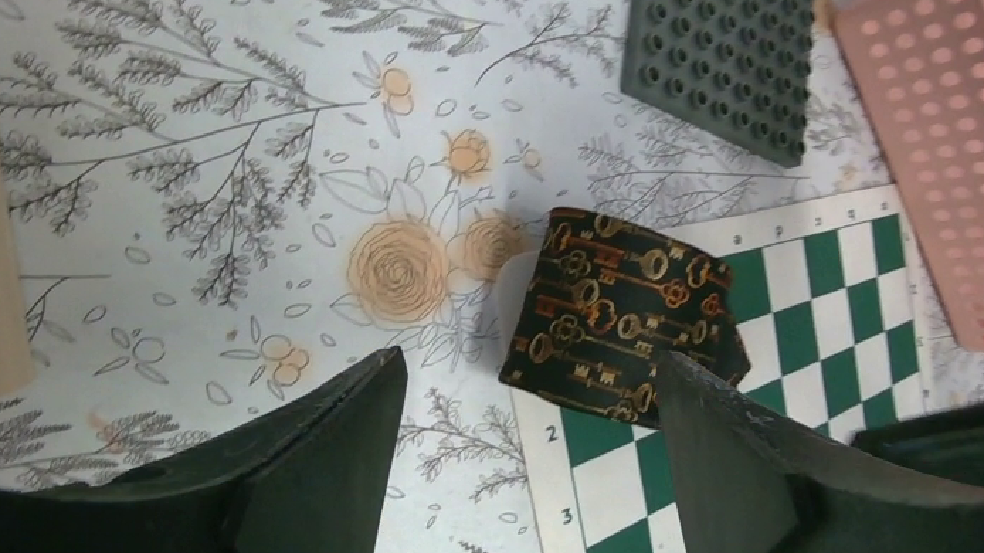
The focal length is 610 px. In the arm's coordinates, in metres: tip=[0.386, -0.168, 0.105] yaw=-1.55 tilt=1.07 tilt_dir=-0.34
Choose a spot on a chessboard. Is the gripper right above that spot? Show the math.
Chessboard: at (825, 306)
Going straight down, the gripper lands at: (394, 356)
Error right in the picture ≈ 0.268 m
Error up in the picture ≈ 0.028 m
Picture right, in the arm's axes = (cos(yaw), sin(yaw)) = (cos(-1.55), sin(-1.55)) = (0.021, -1.000)
Picture up, in the arm's axes = (-sin(yaw), cos(yaw)) = (1.000, 0.021)
Move = error right × picture right + error up × picture up = 0.268 × (0.021, -1.000) + 0.028 × (1.000, 0.021) = (0.034, -0.267) m
New position = tip + move = (0.386, -0.168) + (0.034, -0.267) = (0.420, -0.435) m
Distance to move = √(0.034² + (-0.267)²) = 0.269 m
Lined up (within 0.02 m)? 0.269 ≥ 0.02, so no
